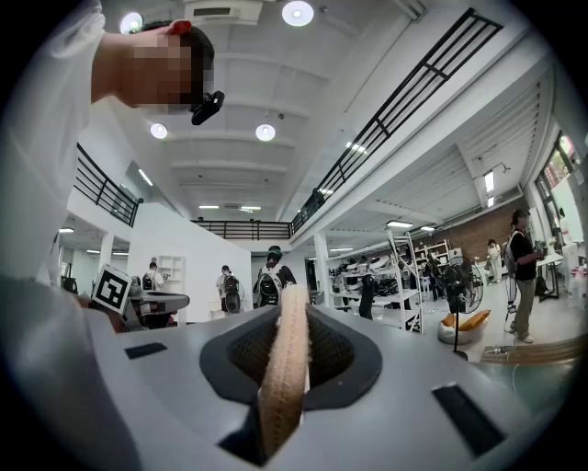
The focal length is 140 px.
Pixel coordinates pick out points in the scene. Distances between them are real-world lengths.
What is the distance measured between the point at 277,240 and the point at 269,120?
14.779ft

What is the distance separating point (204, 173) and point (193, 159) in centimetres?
84.6

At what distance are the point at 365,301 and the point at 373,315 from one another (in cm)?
72.7

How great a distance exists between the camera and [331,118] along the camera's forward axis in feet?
10.24

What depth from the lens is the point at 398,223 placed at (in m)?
3.19

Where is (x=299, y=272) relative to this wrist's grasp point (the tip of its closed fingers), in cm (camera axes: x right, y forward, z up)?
(24.8, 644.1, -168.1)

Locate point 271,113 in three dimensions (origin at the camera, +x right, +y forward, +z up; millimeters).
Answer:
(-754, 3575, 3957)

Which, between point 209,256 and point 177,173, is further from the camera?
point 177,173

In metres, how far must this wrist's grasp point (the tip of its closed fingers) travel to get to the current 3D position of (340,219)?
3.04

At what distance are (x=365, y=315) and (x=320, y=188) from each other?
342.7 centimetres

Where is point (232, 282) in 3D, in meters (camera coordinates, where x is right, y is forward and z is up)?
(-1.403, 2.907, -1.044)

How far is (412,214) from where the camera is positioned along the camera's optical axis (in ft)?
10.90

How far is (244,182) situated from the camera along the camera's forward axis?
641.5 cm

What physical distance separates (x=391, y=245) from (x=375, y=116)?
2.21 meters

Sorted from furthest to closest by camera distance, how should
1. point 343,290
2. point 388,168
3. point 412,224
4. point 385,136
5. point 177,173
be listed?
point 177,173 > point 412,224 > point 343,290 > point 385,136 > point 388,168

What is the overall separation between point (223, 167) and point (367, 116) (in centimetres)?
569.0

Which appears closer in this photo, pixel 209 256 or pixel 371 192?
pixel 371 192

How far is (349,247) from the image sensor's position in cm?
632.2

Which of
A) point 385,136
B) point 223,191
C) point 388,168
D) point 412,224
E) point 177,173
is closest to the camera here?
point 388,168

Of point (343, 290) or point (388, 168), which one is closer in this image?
point (388, 168)

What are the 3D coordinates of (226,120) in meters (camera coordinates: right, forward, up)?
(-2.260, 3.510, 3.852)

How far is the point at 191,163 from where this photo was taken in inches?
184.25

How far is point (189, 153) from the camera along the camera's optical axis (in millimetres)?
4278

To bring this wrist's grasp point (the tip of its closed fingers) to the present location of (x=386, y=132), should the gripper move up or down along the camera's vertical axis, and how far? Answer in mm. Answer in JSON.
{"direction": "up", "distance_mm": 1716}

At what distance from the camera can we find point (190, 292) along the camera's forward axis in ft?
9.90

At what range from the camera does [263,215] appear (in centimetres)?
902.4

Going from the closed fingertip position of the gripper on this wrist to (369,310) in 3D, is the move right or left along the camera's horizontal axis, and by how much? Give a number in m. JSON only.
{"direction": "right", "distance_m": 1.004}
